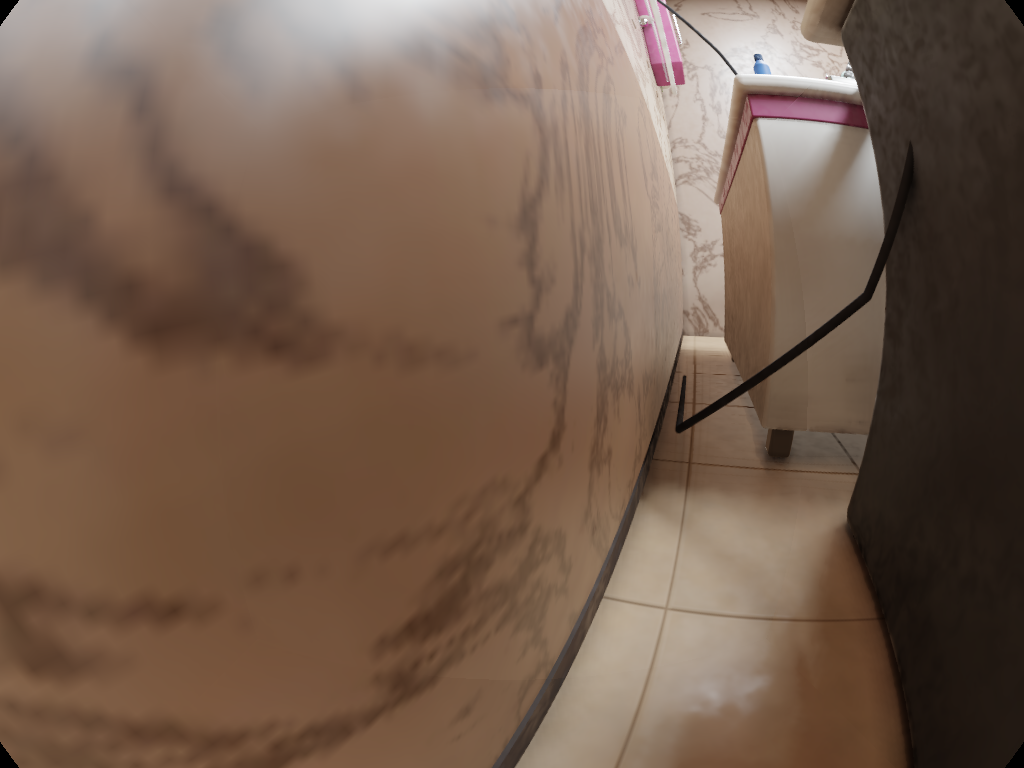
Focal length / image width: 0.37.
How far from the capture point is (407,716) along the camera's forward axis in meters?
0.113

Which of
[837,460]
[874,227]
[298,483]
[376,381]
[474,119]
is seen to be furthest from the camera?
[837,460]

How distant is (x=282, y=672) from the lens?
69mm

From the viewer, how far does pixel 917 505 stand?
246 mm

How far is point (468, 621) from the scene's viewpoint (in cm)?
15.6

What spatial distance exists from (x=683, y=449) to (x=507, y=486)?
806 millimetres

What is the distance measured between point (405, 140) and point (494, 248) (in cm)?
6.6

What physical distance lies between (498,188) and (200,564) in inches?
6.95

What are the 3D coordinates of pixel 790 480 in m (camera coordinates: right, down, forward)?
(0.600, 0.208, 0.639)

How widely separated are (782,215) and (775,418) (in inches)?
16.98

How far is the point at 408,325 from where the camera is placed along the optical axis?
0.379ft

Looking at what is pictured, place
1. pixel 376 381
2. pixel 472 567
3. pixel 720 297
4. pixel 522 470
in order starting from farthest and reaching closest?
pixel 720 297 → pixel 522 470 → pixel 472 567 → pixel 376 381

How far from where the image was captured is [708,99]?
78.16 inches

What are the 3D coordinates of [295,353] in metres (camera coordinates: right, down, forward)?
(-0.052, -0.007, 0.080)

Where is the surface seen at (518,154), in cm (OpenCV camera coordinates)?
(0.3, -12.1, 17.3)

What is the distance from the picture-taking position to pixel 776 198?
566 mm

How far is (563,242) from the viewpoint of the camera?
23.6 centimetres

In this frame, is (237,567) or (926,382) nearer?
(237,567)

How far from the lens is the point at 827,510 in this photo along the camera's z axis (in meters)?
0.512

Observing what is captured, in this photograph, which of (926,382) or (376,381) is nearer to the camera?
(376,381)

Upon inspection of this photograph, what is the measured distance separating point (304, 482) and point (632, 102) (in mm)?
809

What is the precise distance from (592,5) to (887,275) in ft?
1.934

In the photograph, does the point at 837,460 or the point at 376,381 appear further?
the point at 837,460
